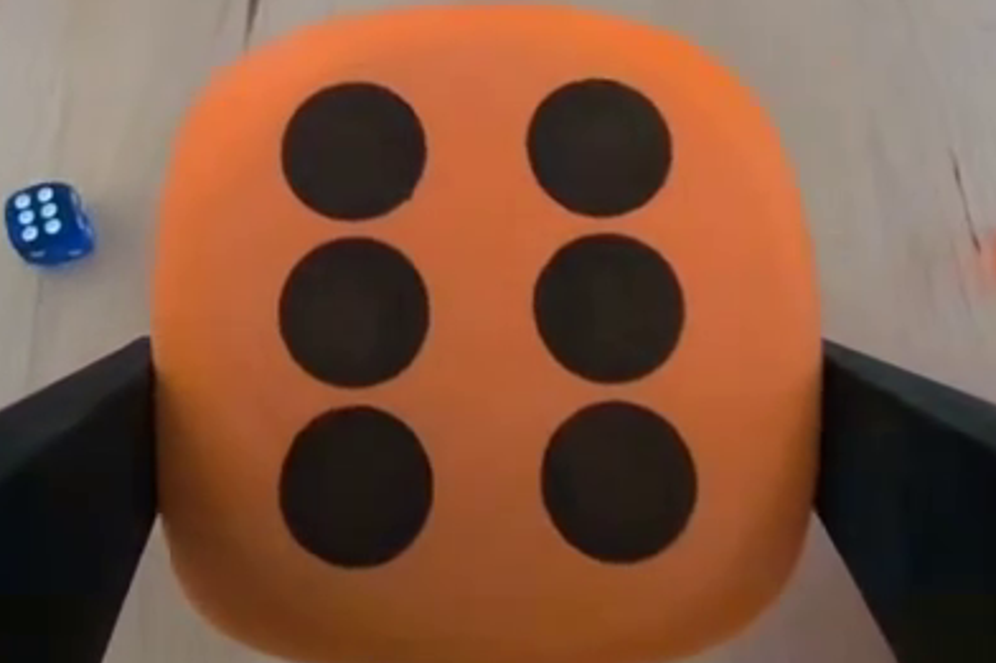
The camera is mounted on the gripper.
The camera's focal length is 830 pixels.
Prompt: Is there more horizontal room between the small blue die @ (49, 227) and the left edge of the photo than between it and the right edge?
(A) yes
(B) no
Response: (B)

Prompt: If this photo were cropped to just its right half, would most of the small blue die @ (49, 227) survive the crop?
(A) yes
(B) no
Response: (B)

